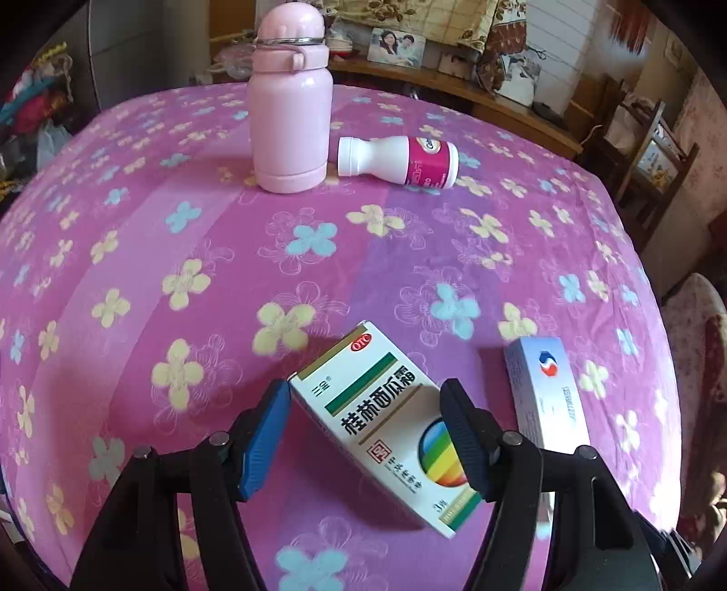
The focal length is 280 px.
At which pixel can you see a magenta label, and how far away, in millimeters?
(430, 164), 214 millimeters

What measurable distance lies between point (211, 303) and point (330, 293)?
0.257 feet

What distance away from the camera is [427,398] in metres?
0.120

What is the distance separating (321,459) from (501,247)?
0.720ft

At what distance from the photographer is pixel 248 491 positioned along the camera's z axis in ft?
0.209

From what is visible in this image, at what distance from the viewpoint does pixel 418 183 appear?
0.235 metres

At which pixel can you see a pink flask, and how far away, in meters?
(291, 118), 0.163 meters

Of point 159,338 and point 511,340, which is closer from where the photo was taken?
point 159,338

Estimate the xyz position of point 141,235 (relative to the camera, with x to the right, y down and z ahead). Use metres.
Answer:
(-0.198, -0.069, 0.184)

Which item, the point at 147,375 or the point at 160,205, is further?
the point at 160,205

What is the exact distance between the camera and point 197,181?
0.228 meters

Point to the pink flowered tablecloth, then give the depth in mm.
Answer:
[136, 237], 183 mm

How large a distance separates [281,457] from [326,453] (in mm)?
23

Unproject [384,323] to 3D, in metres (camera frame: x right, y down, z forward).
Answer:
(0.013, 0.006, 0.169)

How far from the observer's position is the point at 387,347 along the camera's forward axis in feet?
0.433

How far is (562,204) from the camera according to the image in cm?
30.2

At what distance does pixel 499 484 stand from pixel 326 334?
0.398ft

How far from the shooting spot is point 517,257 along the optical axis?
220 millimetres

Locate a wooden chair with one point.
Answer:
[645, 150]

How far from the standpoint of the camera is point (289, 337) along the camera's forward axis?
15.7cm

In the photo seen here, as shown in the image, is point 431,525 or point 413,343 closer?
point 431,525
